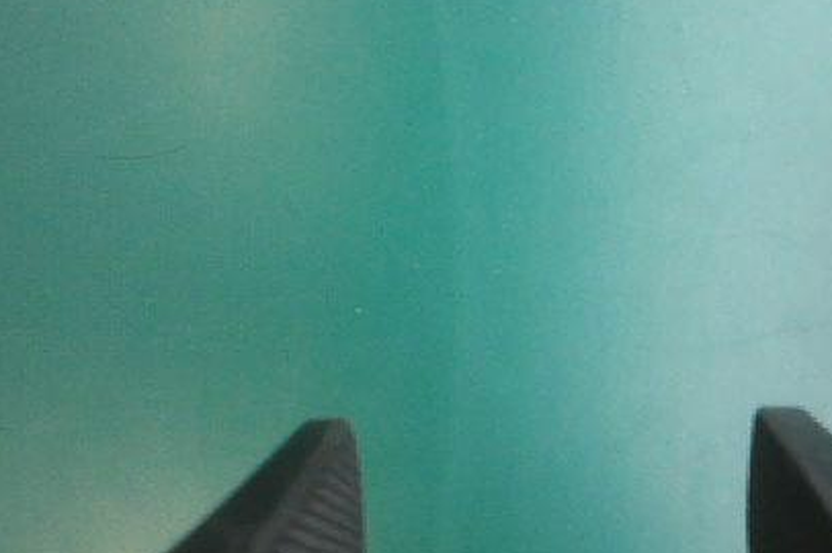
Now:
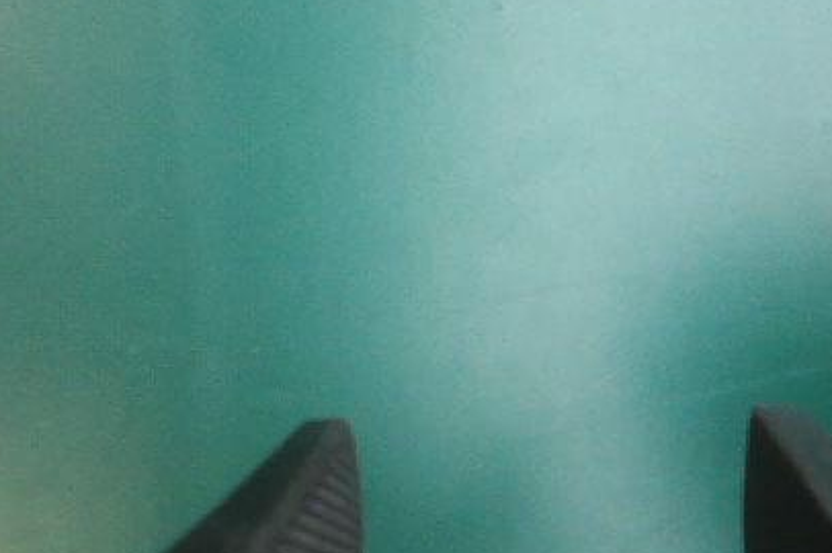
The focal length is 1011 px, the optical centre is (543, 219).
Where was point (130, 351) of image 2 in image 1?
[407, 257]
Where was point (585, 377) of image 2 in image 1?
[735, 297]
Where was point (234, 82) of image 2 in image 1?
[485, 74]
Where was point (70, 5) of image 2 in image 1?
[377, 20]
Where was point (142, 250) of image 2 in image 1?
[418, 189]
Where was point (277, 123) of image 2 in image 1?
[513, 103]
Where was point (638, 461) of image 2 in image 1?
[775, 363]
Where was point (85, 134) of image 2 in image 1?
[383, 108]
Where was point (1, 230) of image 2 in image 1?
[327, 171]
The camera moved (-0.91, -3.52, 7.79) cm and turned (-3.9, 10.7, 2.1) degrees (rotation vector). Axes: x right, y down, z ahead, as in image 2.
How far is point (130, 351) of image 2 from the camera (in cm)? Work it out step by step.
Same point in image 1: (407, 257)
Lens distortion: small
Corrected for the turn = (407, 257) rotated by (3.9, -10.7, -2.1) degrees = (208, 197)
Disparity in y = 197 - 351 = -154 px
Pixels from centre = 197 - 219 = -22 px
Depth = (focal length × move down - pixels from centre × move ahead) / disparity = (1011 × (-3.52) - (-22) × 7.79) / (-154) = (-3558.72 - (-171.38)) / (-154) = -3387.34 / (-154) = 22.0 cm
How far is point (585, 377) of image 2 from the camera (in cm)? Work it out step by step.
Same point in image 1: (735, 297)
Lens distortion: small
Corrected for the turn = (735, 297) rotated by (3.9, -10.7, -2.1) degrees = (545, 224)
Disparity in y = 224 - 377 = -153 px
Pixels from centre = 224 - 219 = 5 px
Depth = (focal length × move down - pixels from centre × move ahead) / disparity = (1011 × (-3.52) - 5 × 7.79) / (-153) = (-3558.72 - 38.95) / (-153) = -3597.67 / (-153) = 23.5 cm
